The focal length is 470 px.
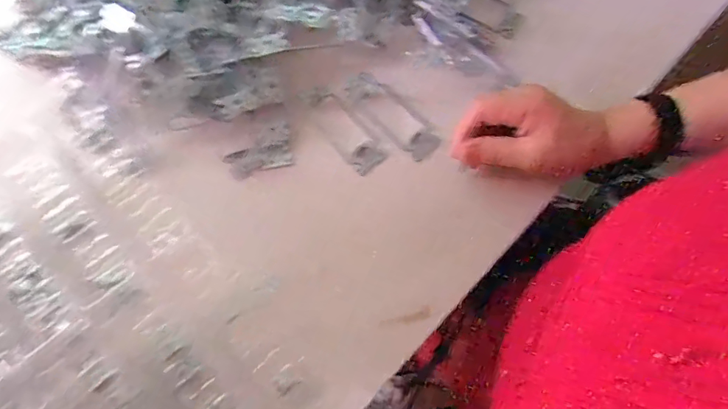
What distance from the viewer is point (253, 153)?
17.55 inches

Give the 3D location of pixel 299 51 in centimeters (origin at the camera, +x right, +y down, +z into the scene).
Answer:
(-6.1, -14.5, 45.2)

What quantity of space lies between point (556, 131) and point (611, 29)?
20.8cm

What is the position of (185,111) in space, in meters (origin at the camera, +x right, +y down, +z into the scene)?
(-0.164, -0.085, 0.436)

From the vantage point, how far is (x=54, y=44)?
0.45 metres

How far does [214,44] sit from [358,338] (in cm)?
29.4

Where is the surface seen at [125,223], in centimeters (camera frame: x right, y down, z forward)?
(-19.6, 1.6, 39.3)

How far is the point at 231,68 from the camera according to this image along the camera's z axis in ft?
1.43

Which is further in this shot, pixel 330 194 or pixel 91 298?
pixel 330 194

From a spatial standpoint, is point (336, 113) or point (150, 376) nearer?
point (150, 376)

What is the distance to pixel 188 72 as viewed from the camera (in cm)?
43.3

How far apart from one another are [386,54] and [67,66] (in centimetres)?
29.6

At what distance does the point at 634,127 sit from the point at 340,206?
0.856 feet

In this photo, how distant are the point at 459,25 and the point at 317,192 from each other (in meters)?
0.22

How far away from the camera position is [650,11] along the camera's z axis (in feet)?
1.73

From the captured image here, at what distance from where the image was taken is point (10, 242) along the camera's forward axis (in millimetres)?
385

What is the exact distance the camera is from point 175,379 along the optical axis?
1.208ft

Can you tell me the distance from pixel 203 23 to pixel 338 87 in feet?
0.44

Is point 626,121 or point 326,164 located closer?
point 626,121

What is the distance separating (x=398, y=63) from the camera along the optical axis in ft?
1.51

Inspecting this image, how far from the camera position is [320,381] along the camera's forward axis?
393 mm
